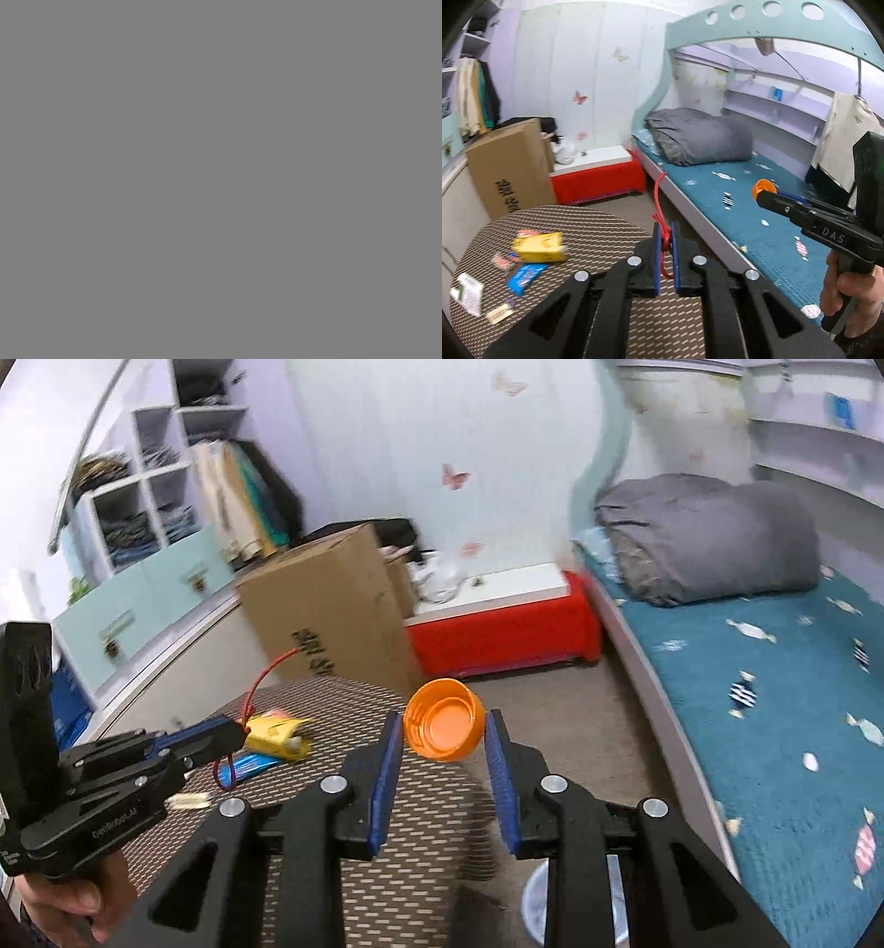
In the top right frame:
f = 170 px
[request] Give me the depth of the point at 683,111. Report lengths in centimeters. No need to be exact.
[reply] The depth is 155 centimeters.
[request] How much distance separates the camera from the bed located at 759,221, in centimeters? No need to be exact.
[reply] Somewhere near 77 centimeters.
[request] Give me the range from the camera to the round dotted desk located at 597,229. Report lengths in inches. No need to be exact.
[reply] The depth is 13 inches.
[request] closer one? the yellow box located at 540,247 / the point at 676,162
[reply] That's the yellow box located at 540,247.
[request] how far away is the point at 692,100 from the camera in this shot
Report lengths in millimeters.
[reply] Estimated at 1690 millimeters.
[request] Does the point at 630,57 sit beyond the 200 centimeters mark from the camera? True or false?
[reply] false
